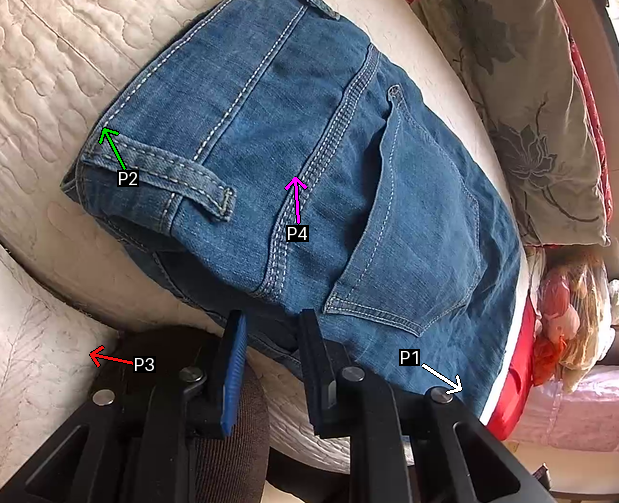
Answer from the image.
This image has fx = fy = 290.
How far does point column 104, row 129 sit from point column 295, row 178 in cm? about 8.5 cm
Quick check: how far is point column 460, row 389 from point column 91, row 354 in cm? about 38.6 cm
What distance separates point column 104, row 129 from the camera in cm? about 8.2 cm
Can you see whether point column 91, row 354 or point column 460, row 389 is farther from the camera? point column 460, row 389
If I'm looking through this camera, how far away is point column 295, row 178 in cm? about 12.9 cm
